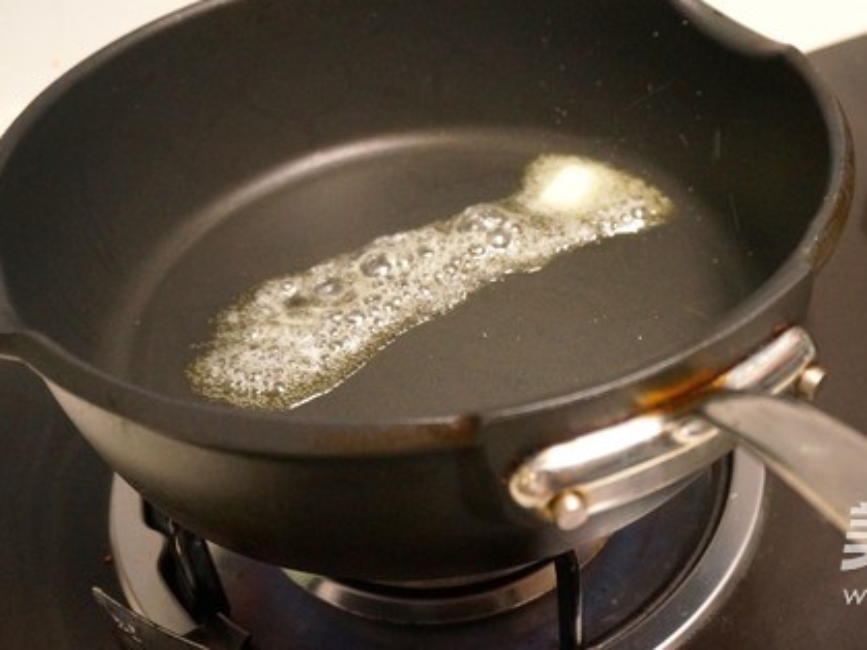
Prompt: How far does the camera sit from pixel (172, 61)?
Response: 58.3 centimeters

Prompt: The melted butter is how far from the camera?
Response: 58.0 centimeters

Prompt: Camera distance of pixel (677, 307)?
Response: 56.0 centimeters

Prompt: What distance separates pixel (541, 284) from the camera?
Response: 57.8 centimeters

Prompt: Is pixel (679, 228) less than 30 centimeters from the camera?
Response: nope

Prompt: In the actual world, pixel (541, 284) is how far from the melted butter @ (410, 284)?
Response: 4.5 centimeters

Prompt: I'm wondering how far pixel (172, 61) is from pixel (679, 228).
Response: 18.7 centimeters

